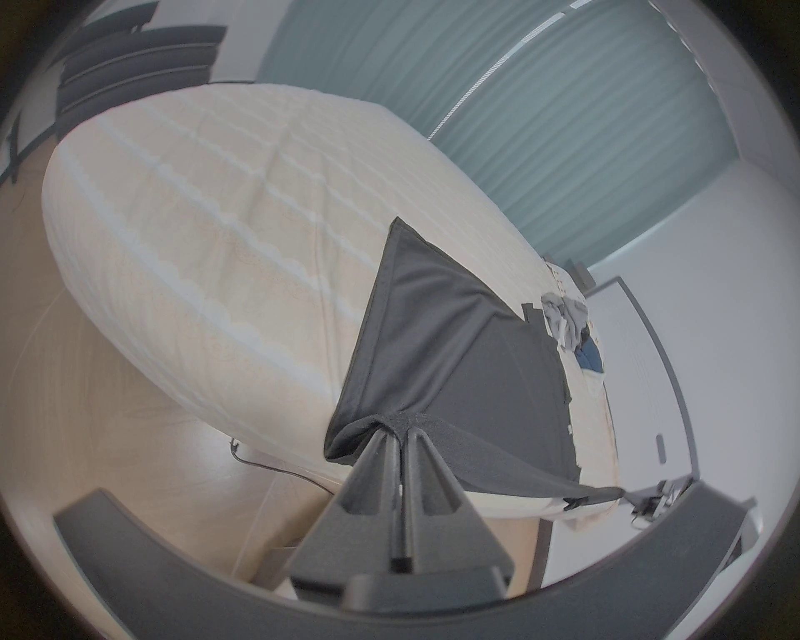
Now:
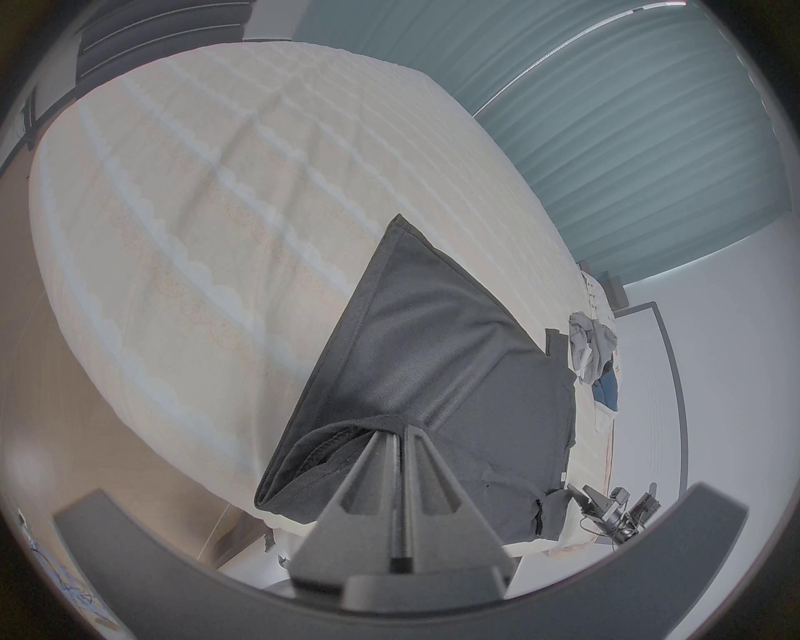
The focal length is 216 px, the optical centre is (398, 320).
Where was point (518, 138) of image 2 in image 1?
[472, 152]
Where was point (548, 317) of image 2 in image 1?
[521, 295]
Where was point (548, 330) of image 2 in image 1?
[523, 305]
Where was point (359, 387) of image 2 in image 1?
[397, 328]
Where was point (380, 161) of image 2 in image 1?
[372, 182]
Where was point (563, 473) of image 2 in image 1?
[569, 427]
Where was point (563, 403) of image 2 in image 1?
[551, 363]
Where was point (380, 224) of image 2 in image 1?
[384, 225]
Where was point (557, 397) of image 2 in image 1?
[544, 357]
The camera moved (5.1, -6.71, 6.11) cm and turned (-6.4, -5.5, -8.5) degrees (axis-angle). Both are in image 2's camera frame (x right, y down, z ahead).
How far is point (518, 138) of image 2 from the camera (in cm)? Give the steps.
Match in image 1: (472, 152)
Lens distortion: too large to triangulate
Estimated depth ≈ 99.3 cm
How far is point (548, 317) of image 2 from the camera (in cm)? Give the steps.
Match in image 1: (521, 295)
Lens distortion: too large to triangulate
Estimated depth ≈ 46.2 cm
